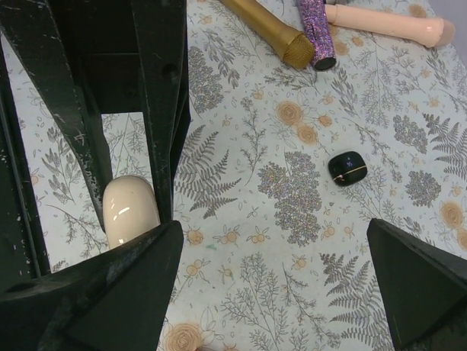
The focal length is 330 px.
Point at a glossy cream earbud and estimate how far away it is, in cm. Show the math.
Pixel: (131, 214)
Endpoints: (103, 215), (155, 204)
Size in pixels = √((155 − 103)² + (215 − 204)²) = 53 px
Physical size ≈ 2.3 cm
Depth = focal length × physical size ÷ size in pixels = 330 × 2.3 ÷ 53 = 14.3 cm
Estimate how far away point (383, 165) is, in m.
0.492
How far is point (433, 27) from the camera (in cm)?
55.0
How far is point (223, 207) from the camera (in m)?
0.417
